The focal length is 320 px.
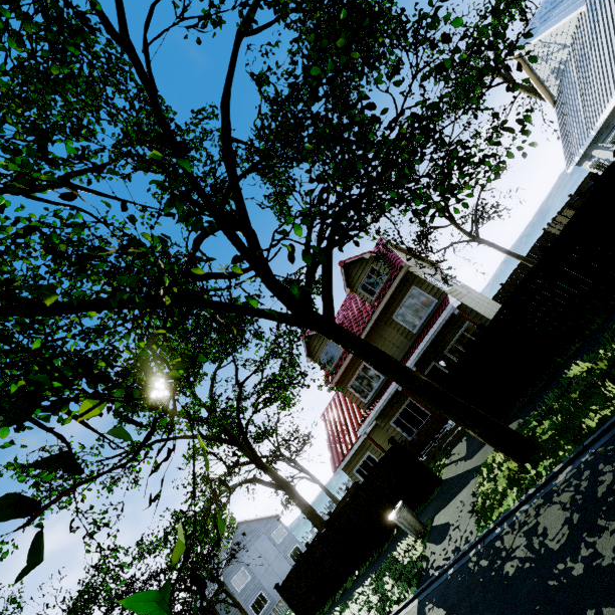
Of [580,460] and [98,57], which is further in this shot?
[98,57]

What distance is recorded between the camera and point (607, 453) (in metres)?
4.91

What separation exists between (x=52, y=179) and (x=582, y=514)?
7.75 metres

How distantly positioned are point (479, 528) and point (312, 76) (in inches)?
494

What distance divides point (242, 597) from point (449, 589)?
38378 millimetres

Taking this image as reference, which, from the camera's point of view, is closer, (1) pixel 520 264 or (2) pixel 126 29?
(2) pixel 126 29

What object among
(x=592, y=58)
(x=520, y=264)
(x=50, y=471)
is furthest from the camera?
(x=520, y=264)

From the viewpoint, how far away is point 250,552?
37.8m

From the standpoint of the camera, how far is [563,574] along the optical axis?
13.3ft

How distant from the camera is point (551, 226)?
22.4 m

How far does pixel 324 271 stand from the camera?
973cm

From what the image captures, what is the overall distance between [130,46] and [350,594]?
1882 centimetres

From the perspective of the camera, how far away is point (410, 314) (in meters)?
16.3

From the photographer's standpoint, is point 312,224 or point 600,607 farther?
point 312,224

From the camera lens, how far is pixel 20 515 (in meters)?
0.97

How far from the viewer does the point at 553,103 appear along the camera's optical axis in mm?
22080

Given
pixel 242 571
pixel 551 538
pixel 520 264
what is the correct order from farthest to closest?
pixel 242 571, pixel 520 264, pixel 551 538

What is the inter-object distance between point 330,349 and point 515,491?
42.2 ft

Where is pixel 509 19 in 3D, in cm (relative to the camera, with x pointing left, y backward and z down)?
(-675, -1072, -957)

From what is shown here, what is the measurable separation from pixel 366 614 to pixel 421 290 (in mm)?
12380

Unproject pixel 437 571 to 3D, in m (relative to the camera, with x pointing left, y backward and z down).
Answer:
(-3.02, -7.34, 6.10)

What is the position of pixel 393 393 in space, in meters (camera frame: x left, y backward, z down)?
(-4.24, -15.70, 4.22)

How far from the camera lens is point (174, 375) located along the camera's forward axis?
94.1 inches
